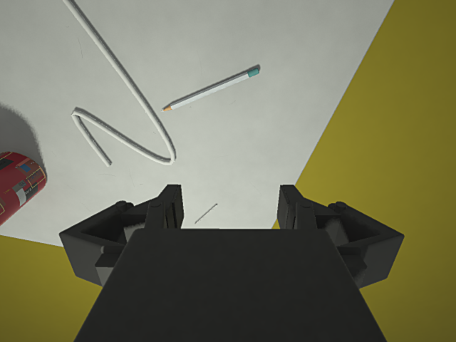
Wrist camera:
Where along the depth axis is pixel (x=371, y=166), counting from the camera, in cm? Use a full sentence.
Pixel (x=371, y=166) appears at a camera distance of 118 cm.
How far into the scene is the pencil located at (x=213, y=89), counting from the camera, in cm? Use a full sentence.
The distance from the camera to the pencil located at (x=213, y=89) is 29 cm.
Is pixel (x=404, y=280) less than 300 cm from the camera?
yes
